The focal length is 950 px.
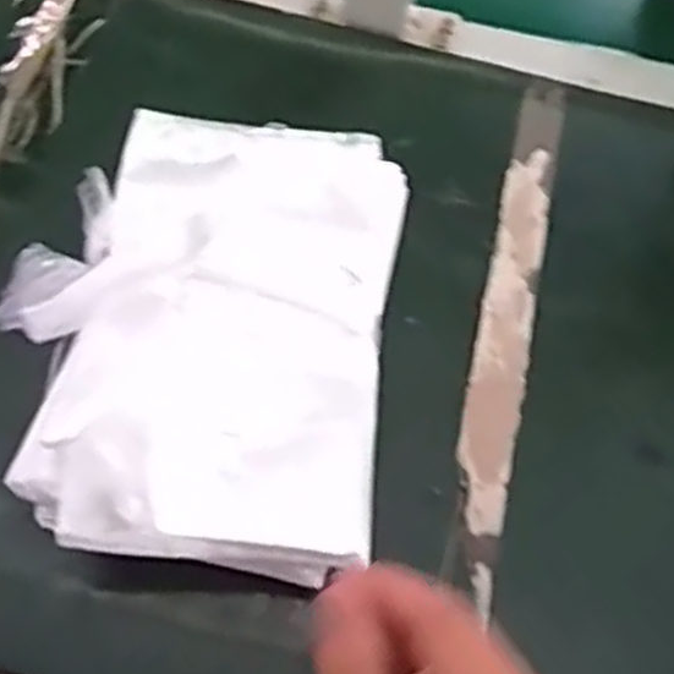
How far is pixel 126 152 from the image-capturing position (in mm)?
488

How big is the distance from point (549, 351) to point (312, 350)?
5.68 inches

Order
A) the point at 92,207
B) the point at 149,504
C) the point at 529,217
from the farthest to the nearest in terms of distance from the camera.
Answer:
the point at 529,217 > the point at 92,207 > the point at 149,504

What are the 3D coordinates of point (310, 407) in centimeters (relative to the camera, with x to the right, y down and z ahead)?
(-1.2, 3.2, 44.7)

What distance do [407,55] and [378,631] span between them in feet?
1.221

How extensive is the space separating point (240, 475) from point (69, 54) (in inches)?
12.00

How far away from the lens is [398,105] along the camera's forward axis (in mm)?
574

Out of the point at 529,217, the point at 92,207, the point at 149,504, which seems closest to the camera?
the point at 149,504

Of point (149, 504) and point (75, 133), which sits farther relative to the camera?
point (75, 133)

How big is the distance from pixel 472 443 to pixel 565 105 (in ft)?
0.753

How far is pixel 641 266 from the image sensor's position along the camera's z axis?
1.789 feet

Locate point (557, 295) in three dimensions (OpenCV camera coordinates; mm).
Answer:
(123, -24, 536)

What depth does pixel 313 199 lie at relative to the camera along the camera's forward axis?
0.468 metres

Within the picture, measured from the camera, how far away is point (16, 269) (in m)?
0.510

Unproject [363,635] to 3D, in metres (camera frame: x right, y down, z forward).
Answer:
(0.009, 0.101, 0.341)

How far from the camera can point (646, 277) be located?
1.779 feet

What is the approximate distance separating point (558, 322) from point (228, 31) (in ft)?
0.865

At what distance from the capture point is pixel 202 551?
0.419 meters

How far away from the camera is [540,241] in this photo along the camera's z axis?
1.786 feet

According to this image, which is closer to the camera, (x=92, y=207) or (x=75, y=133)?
(x=92, y=207)

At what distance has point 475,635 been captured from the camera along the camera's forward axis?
34.1 centimetres

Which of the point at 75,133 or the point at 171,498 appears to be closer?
the point at 171,498

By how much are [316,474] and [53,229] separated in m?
0.210
